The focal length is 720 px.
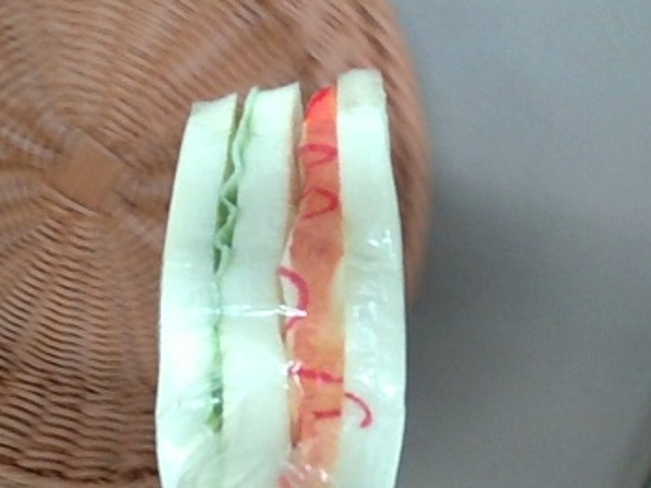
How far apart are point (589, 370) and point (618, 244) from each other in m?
0.063

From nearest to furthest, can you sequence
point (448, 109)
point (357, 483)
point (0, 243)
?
point (357, 483) → point (448, 109) → point (0, 243)

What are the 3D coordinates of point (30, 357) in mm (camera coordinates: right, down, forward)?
(-146, 57, 354)

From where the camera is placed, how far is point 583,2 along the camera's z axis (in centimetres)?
30.4

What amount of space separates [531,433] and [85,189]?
245 millimetres

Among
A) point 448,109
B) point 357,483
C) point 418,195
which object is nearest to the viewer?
point 357,483

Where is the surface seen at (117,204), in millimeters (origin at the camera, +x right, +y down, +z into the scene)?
(-96, -18, 333)

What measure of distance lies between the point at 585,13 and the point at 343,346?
0.772 feet

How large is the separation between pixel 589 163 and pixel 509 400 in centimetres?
11.9

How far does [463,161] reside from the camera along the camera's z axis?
32.4cm

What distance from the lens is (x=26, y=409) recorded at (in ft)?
1.127

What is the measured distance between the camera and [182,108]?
318 millimetres

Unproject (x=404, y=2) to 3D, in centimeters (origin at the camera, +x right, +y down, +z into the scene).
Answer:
(3.3, -10.2, 31.1)

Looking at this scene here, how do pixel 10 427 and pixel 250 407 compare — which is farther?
pixel 10 427

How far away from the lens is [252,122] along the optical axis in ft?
0.509

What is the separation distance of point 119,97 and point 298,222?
21.0cm

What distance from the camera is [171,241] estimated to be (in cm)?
14.1

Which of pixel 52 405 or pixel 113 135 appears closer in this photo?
pixel 113 135

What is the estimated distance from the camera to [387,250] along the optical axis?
5.39 inches

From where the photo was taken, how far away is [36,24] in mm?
318

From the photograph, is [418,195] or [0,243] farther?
[0,243]

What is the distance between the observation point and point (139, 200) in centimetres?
33.1

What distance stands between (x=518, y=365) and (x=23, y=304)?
0.243 m
